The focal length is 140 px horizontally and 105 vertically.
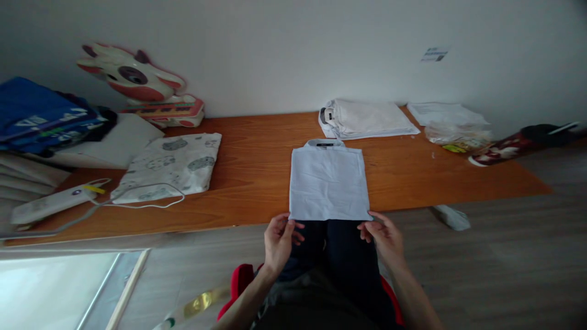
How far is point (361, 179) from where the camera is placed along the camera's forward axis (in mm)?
426

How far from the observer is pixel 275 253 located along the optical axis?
0.311 metres

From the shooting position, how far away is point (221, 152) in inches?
21.89

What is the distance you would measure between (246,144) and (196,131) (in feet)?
0.844

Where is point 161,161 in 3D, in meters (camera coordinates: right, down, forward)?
(-0.447, -0.014, 0.523)

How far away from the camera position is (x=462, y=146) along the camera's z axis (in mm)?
450

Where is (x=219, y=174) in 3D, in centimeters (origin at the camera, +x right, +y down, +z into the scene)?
(-24.1, 4.3, 49.1)

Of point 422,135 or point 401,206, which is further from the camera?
point 422,135

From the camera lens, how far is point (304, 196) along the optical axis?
1.320ft

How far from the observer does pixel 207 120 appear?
27.42 inches

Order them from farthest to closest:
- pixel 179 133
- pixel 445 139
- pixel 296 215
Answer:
pixel 179 133 > pixel 445 139 > pixel 296 215

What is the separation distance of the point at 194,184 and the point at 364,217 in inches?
19.52

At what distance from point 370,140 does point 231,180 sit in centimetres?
54.4

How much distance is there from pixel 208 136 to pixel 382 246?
0.716 m

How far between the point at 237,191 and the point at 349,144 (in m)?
0.452

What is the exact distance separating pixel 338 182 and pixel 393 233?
20.3 centimetres

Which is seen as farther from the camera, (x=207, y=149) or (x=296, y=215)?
(x=207, y=149)

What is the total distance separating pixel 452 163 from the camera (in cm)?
45.0

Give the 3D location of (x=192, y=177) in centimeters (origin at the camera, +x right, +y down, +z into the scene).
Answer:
(-31.3, 5.0, 47.2)

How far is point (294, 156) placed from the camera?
0.494 meters

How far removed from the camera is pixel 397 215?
850 millimetres

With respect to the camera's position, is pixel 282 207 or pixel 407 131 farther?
pixel 407 131

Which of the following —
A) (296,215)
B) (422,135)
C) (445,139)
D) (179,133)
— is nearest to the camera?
(296,215)
